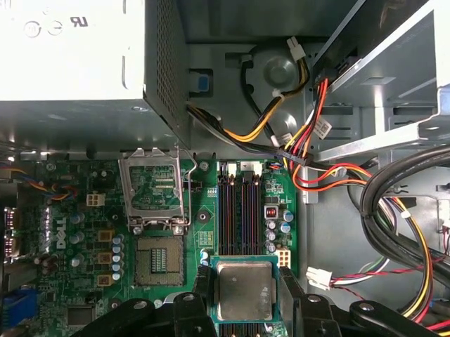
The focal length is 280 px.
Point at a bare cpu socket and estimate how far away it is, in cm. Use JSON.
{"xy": [157, 256], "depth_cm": 23.5}
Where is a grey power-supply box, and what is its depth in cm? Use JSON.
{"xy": [69, 49], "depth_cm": 10.0}
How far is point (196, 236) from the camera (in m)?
0.238
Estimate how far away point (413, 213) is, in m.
0.258
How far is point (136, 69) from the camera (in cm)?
10.0
